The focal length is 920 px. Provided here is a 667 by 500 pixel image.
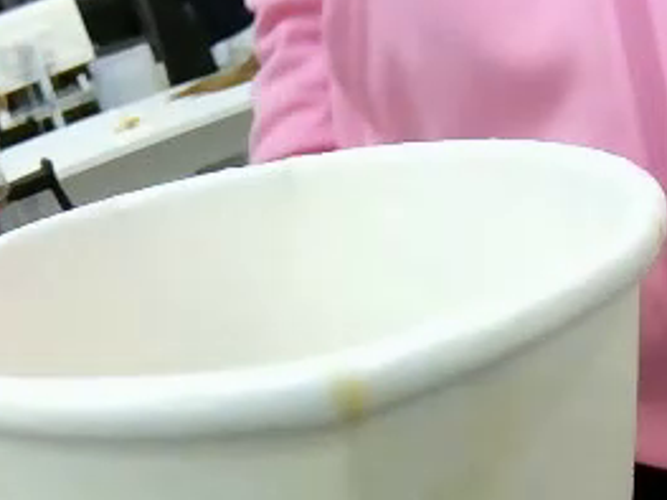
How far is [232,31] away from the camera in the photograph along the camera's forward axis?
439.4 centimetres

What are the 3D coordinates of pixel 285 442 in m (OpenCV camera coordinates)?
(-0.003, 0.013, 0.061)

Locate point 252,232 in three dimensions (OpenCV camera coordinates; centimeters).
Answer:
(-1.2, -0.3, 13.6)

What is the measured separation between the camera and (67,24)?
15.981ft

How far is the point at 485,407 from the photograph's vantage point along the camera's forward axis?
6.5 cm

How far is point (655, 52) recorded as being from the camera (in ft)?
0.752

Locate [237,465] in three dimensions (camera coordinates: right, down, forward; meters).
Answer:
(-0.007, 0.015, 0.062)

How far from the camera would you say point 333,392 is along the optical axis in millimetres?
60

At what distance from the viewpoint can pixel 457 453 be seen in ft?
0.213

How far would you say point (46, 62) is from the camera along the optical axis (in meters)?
4.824

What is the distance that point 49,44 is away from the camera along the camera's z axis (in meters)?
4.827

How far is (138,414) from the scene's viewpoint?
6.1cm
